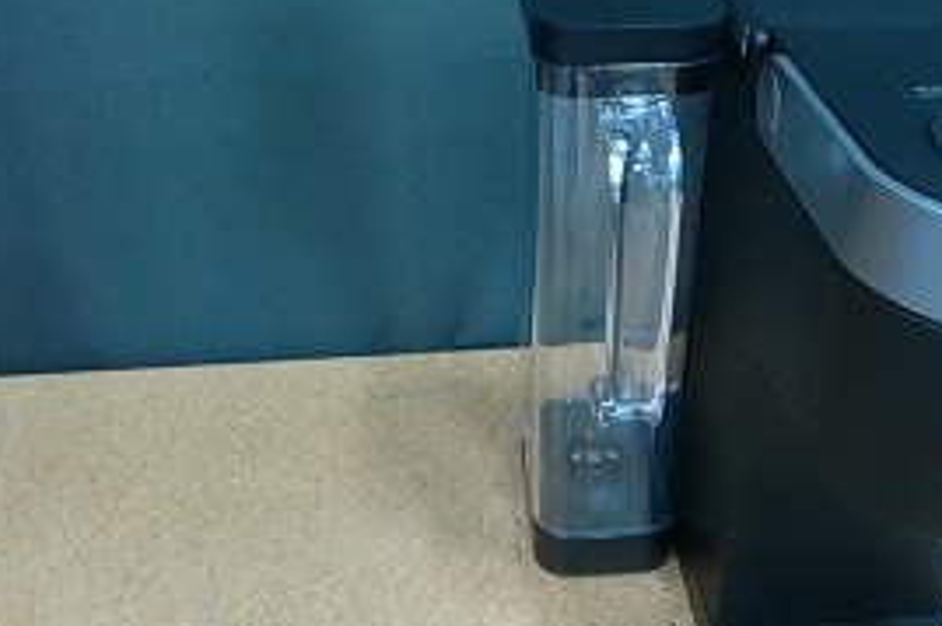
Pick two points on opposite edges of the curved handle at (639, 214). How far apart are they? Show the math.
True span ≈ 14.0 cm
Opposite edges: (637, 414), (641, 82)
Span in pixels = √((641 − 637)² + (414 − 82)²) = 332 px
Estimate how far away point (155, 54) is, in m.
0.626
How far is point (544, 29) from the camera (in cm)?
40.7
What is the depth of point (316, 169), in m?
0.676
